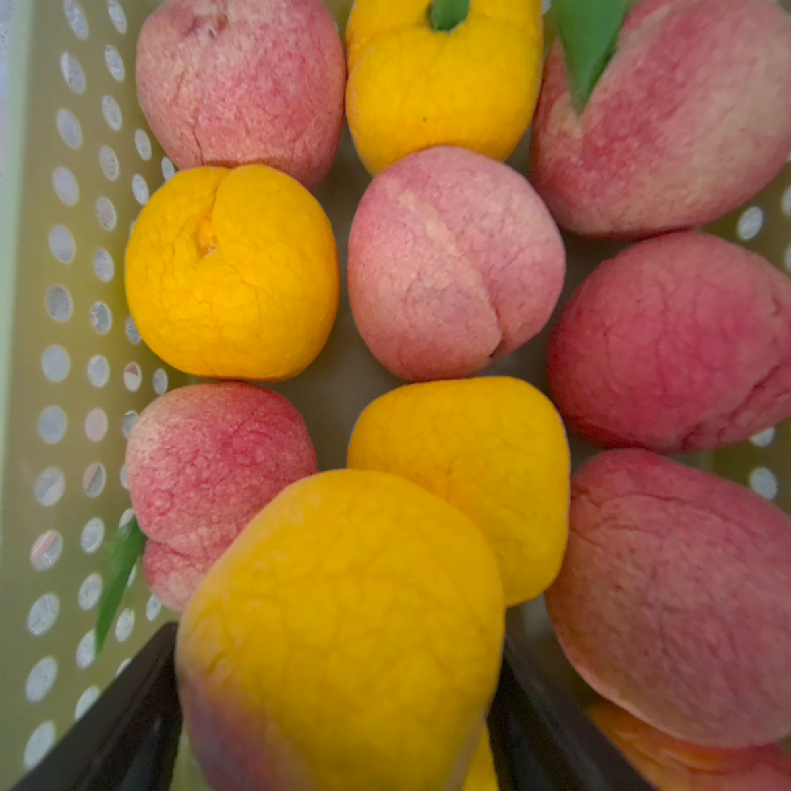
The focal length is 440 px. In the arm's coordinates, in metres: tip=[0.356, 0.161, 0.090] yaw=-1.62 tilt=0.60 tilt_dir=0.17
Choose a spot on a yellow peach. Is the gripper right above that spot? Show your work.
Yellow peach: pixel (336, 630)
Going straight down, the gripper lands at: (341, 648)
Offset right in the image ≈ 0.003 m
Offset up in the image ≈ 0.013 m
Image right, in the arm's axes = (cos(yaw), sin(yaw)) = (cos(-1.62), sin(-1.62)) = (-0.049, -0.999)
Image up, in the arm's axes = (-sin(yaw), cos(yaw)) = (0.999, -0.049)
Move = offset right × image right + offset up × image up = 0.003 × (-0.049, -0.999) + 0.013 × (0.999, -0.049) = (0.013, -0.004) m
Goal = tip + move = (0.356, 0.161) + (0.013, -0.004) = (0.369, 0.157) m
Length of the move = √(0.013² + (-0.004)²) = 0.014 m
Lined up (within 0.02 m)? 0.014 < 0.02, so yes
